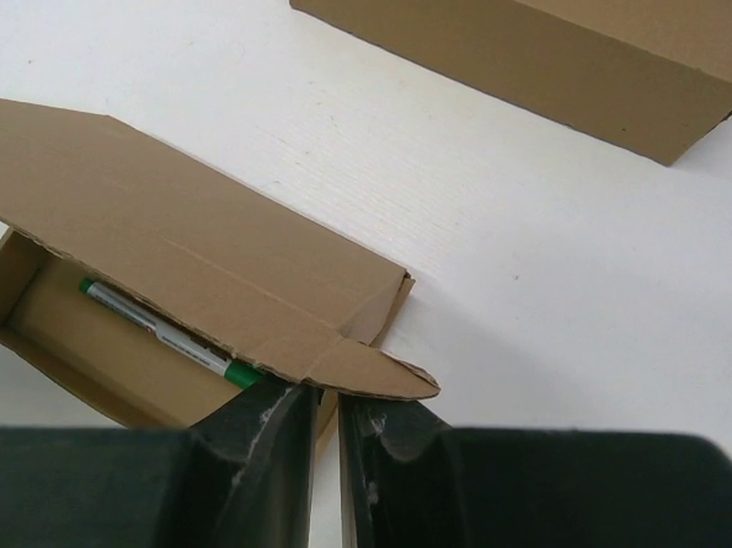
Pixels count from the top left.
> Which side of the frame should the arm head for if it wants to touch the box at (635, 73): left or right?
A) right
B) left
A
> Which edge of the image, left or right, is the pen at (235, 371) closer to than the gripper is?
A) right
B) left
B
